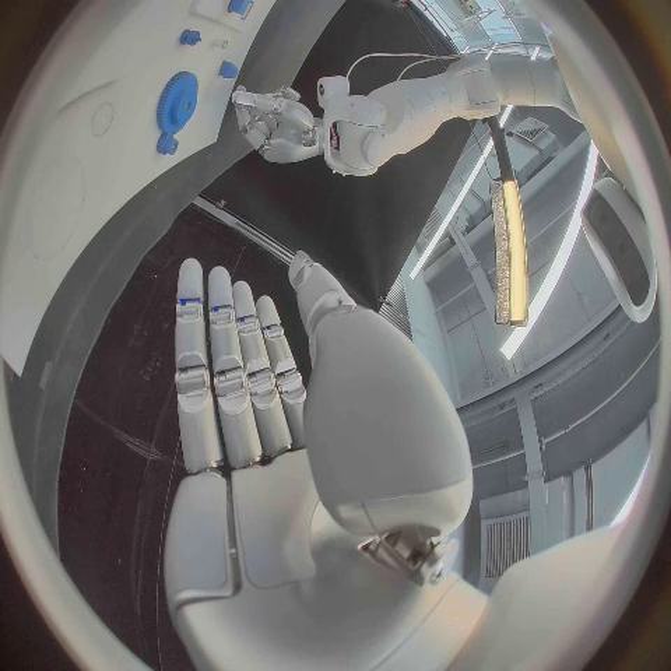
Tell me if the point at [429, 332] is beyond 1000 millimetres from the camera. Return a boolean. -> True
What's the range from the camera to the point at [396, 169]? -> 784 millimetres.
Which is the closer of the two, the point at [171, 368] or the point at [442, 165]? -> The point at [171, 368].
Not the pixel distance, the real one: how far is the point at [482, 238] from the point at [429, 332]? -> 1588 millimetres.
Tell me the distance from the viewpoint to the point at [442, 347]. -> 2356 millimetres.
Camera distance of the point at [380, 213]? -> 933 millimetres.
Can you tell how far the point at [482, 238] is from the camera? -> 2194 millimetres.
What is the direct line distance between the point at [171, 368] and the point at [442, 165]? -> 1474 millimetres.
